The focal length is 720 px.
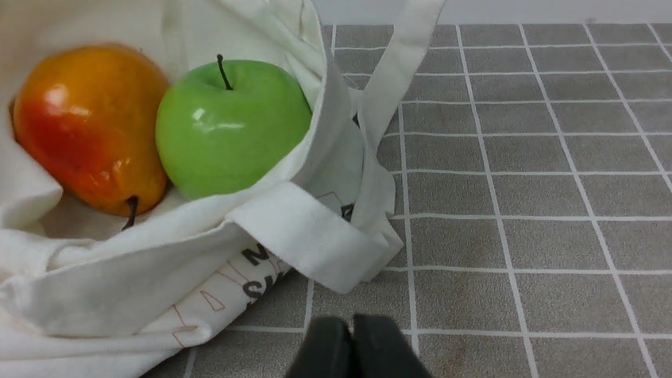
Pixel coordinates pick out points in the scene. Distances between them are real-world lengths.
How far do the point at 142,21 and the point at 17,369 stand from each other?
0.200 meters

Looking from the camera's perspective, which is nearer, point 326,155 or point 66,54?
point 326,155

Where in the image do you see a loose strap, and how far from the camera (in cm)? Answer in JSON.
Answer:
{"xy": [415, 35], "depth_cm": 42.3}

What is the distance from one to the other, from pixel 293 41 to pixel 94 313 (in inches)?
6.08

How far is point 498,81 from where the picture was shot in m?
0.503

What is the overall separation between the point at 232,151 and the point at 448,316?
126 millimetres

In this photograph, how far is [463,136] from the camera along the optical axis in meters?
0.449

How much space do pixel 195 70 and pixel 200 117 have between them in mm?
41

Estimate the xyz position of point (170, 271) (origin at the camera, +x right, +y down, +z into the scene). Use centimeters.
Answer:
(-6.6, 3.3, 28.7)

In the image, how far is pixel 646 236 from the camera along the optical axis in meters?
0.372

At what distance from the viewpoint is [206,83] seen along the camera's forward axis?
35.4cm

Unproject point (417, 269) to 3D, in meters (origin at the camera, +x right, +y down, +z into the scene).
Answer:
(0.040, 0.040, 0.356)

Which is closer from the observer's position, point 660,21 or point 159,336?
point 159,336

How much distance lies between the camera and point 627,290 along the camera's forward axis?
343 millimetres

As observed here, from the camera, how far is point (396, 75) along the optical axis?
1.432ft

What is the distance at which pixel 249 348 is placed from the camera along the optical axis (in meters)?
0.320

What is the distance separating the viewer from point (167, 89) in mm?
390

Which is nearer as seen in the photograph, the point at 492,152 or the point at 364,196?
the point at 364,196
